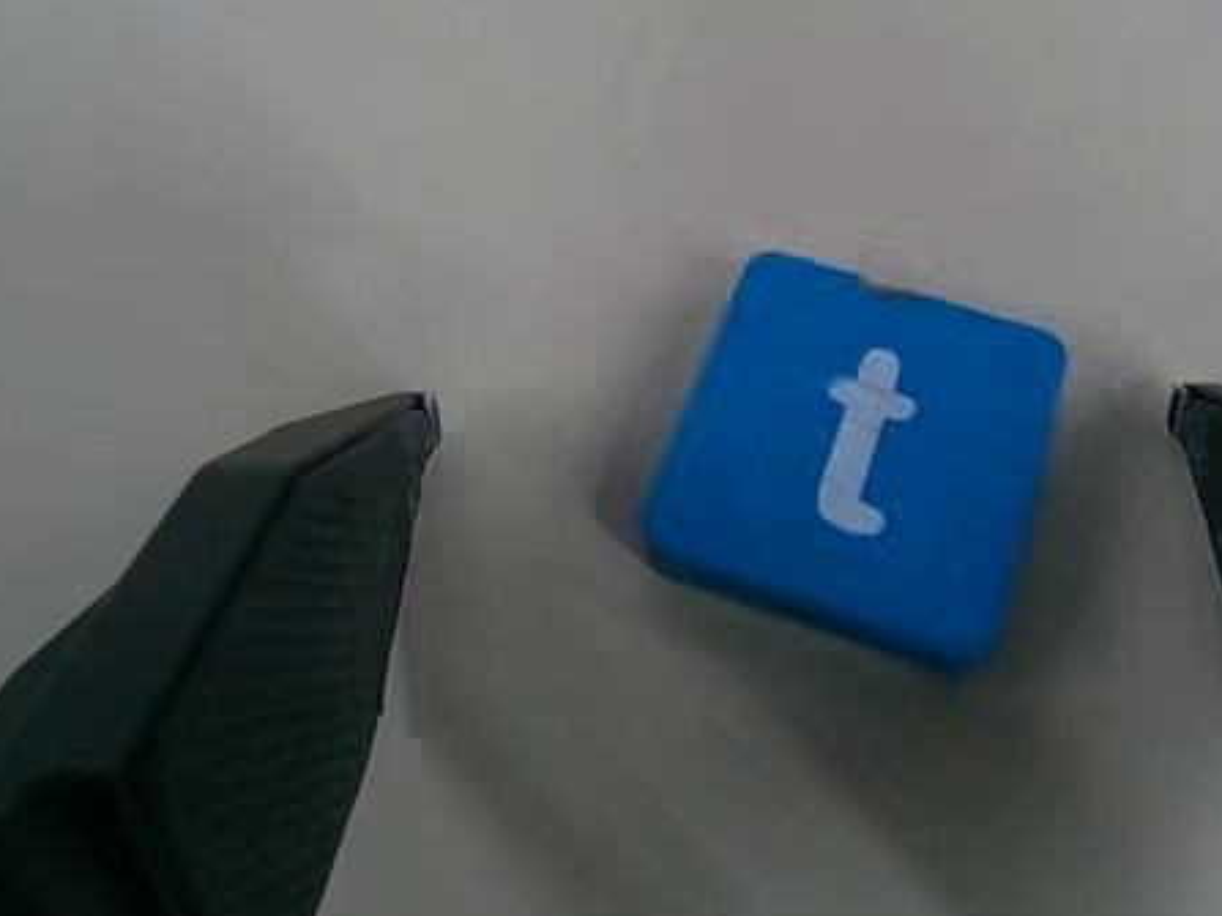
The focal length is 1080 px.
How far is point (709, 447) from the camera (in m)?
0.102
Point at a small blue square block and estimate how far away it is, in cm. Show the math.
Position in the image: (854, 468)
Edge pixels: (691, 402), (1034, 513)
Size in pixels = sqrt((1034 - 691)^2 + (513 - 402)^2) = 361 px
True size: about 3.4 cm
Distance from the camera = focal length * true size / size in pixels = 1080 * 3.4 / 361 = 10.2 cm
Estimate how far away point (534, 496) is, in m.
0.115
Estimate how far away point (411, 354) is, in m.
0.122
